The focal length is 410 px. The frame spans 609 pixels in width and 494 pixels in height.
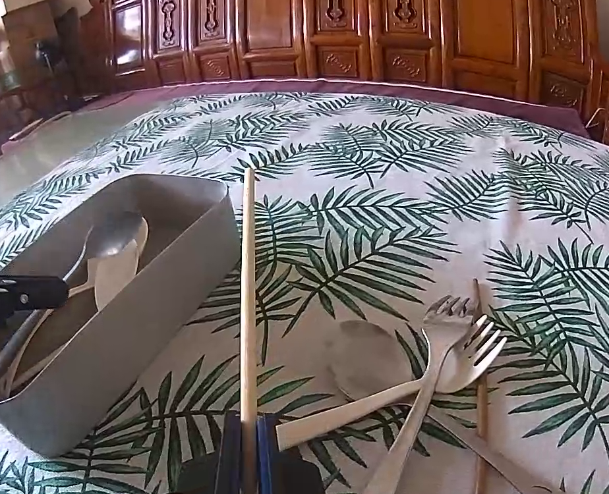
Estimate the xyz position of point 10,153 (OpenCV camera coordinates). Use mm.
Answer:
(-652, -254, 741)

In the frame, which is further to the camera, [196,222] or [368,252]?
[368,252]

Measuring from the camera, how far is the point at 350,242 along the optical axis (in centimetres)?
29.1

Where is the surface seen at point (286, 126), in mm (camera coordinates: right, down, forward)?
(-20, -157, 512)

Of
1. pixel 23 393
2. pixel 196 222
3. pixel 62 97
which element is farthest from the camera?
pixel 62 97

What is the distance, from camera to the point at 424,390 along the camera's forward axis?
0.18m

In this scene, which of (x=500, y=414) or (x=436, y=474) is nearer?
(x=436, y=474)

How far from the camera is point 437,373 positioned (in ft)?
0.61

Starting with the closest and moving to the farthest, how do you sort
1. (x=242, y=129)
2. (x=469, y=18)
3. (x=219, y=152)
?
(x=219, y=152) → (x=242, y=129) → (x=469, y=18)

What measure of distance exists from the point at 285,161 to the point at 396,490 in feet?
1.11

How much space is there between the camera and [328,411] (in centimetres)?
17.5

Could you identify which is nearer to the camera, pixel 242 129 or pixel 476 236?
pixel 476 236

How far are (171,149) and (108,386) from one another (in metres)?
0.38

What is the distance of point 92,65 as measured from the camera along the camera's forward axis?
1.66 m

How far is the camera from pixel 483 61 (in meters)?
1.02

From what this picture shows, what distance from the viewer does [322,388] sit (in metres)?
0.19

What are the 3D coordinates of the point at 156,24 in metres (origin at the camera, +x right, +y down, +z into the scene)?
(-0.563, -0.964, 1.440)

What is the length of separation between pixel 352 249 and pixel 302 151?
0.635 ft

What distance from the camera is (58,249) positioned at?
26.2 centimetres

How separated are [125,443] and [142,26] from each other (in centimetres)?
177.3

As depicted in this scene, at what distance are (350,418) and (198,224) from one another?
138 mm

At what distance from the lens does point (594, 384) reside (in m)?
0.18

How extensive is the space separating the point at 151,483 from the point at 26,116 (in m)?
1.88
